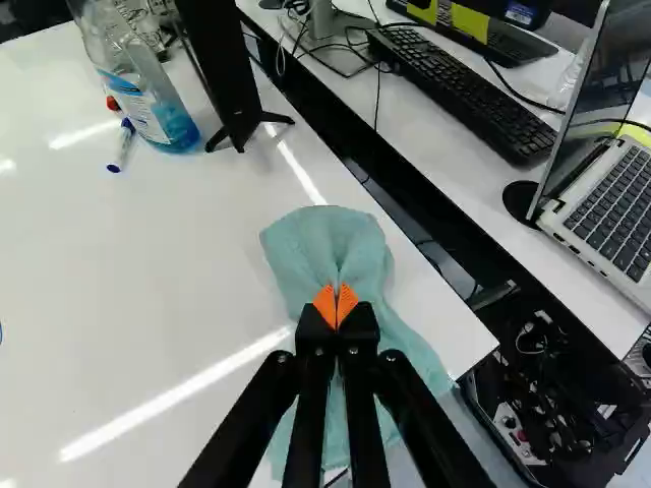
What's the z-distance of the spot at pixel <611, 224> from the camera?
~12.2 inches.
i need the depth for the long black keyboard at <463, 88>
~16.9 inches.
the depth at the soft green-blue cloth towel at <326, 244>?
~8.7 inches.
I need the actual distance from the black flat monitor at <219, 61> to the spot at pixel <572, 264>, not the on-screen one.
~18.8 inches.
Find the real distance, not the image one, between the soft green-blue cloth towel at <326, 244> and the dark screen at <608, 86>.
~13.5 inches.
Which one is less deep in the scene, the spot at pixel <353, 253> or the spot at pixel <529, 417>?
The spot at pixel <353, 253>.
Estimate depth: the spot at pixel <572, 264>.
~11.9 inches.
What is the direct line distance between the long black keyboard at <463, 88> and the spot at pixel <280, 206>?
~15.4 inches.
